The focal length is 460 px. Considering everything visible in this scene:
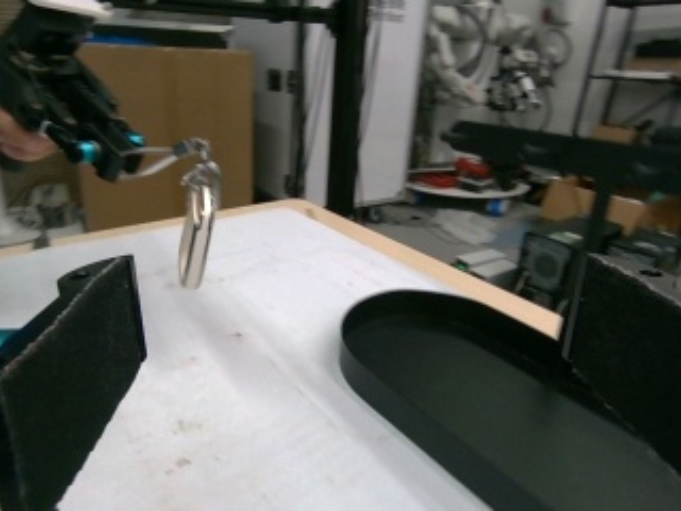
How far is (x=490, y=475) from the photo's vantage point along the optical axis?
26.4cm

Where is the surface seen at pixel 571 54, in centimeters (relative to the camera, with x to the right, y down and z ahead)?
(137.9, -121.0, 288.3)

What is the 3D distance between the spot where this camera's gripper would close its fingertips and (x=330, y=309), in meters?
0.358

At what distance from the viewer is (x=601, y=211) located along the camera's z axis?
0.312m

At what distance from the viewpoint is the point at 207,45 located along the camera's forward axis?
2.101 meters

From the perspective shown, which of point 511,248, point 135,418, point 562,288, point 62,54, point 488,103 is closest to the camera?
point 135,418

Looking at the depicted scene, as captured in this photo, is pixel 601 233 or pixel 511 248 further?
pixel 511 248

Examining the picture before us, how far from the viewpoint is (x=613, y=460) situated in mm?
311

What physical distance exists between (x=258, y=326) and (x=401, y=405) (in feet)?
0.553

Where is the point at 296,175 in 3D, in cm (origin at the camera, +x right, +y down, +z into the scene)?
(-15.5, -27.7, 159.7)

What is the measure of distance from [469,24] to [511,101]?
51.3cm

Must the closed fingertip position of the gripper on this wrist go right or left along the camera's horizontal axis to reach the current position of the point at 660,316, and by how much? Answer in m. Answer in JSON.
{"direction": "right", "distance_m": 0.051}

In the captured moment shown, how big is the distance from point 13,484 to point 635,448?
37.1 centimetres

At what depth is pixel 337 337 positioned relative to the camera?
1.387ft

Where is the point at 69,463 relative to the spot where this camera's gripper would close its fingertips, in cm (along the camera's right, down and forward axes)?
(-4.0, 2.2, -4.8)

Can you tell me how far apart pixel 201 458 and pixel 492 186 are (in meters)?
2.913

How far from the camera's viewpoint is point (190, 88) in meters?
1.913

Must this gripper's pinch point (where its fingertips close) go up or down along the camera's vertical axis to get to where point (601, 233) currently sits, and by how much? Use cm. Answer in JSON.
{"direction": "up", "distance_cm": 2.3}

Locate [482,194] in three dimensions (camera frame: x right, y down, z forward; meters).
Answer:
(0.834, -0.361, 2.826)

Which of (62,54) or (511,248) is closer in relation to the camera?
(62,54)

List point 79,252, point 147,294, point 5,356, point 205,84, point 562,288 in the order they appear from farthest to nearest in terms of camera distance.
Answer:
point 205,84, point 562,288, point 79,252, point 147,294, point 5,356

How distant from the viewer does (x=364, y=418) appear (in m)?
0.330

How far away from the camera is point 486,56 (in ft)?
9.352

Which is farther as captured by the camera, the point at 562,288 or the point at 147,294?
the point at 562,288

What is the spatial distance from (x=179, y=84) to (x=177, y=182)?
0.414 meters

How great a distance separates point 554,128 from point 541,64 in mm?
425

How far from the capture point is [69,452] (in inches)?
2.54
